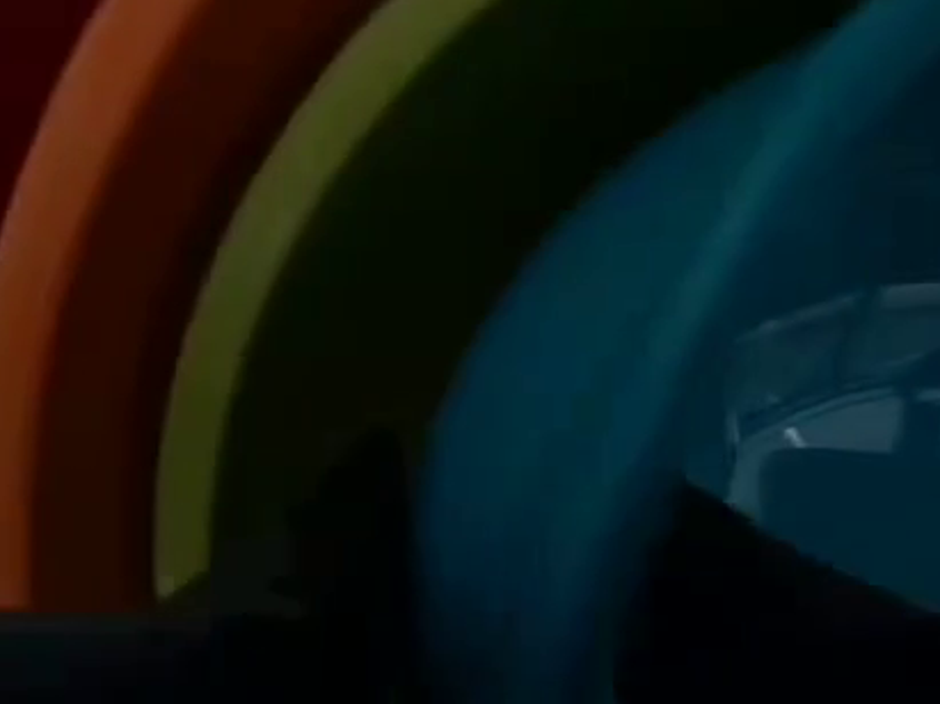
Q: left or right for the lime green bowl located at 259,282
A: left
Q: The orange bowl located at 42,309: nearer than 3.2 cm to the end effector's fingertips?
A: no
